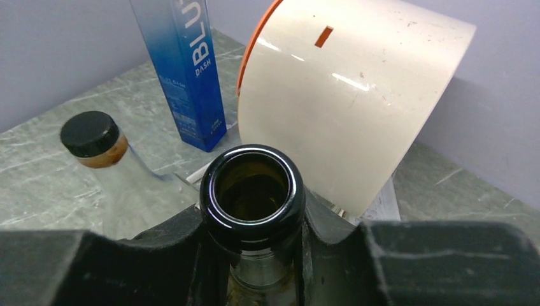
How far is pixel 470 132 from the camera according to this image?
1.392ft

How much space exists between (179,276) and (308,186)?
27.1 centimetres

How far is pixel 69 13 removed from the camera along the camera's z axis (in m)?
0.48

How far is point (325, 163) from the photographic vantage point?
0.27 meters

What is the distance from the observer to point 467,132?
0.43 metres

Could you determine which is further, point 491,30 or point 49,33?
point 49,33

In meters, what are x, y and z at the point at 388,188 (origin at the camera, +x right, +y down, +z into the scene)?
(0.174, 0.057, 0.425)

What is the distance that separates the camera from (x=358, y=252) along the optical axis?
39mm

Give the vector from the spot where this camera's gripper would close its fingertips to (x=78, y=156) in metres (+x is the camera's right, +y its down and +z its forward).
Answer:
(-0.105, -0.016, 0.004)

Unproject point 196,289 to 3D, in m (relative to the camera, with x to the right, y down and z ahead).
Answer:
(-0.022, 0.038, 0.077)

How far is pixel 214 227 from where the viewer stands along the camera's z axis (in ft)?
0.31

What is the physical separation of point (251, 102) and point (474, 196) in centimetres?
38.1

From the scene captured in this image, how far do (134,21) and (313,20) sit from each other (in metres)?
0.49

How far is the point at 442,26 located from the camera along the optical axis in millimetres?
242

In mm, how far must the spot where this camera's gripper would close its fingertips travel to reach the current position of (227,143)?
336

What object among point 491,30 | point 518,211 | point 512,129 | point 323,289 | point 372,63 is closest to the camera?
point 323,289

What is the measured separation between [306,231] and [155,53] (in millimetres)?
319

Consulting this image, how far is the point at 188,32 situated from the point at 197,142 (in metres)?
0.19

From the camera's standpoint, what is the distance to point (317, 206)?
0.10 m

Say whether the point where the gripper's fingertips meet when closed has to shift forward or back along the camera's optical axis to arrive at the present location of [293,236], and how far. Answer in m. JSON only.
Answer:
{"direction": "back", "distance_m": 0.047}

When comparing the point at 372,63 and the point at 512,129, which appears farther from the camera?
the point at 512,129

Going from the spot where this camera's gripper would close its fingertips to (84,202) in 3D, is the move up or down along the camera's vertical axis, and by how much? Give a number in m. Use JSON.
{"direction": "down", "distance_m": 0.056}

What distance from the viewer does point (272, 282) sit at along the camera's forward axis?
0.13m

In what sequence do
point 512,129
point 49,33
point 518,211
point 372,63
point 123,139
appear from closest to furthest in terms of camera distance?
point 123,139
point 372,63
point 512,129
point 518,211
point 49,33

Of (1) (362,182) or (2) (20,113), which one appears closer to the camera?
(1) (362,182)

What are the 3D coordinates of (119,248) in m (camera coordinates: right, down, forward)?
(-0.024, 0.015, 0.042)

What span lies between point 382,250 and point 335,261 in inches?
0.54
